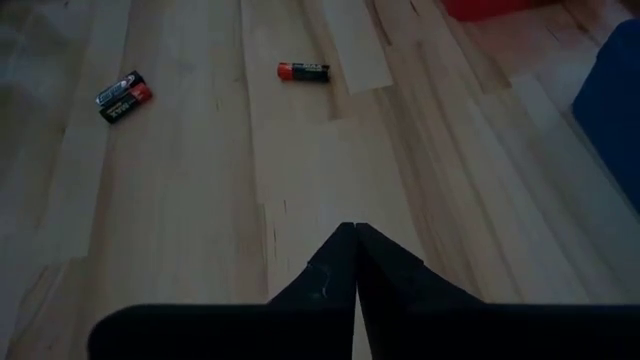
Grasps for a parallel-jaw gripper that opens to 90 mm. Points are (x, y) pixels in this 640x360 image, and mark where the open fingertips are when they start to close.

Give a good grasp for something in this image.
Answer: [[299, 97], [307, 55]]

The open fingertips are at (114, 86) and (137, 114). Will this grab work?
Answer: Yes

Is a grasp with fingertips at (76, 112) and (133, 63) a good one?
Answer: No

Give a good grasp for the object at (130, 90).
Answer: [[91, 121], [159, 79]]

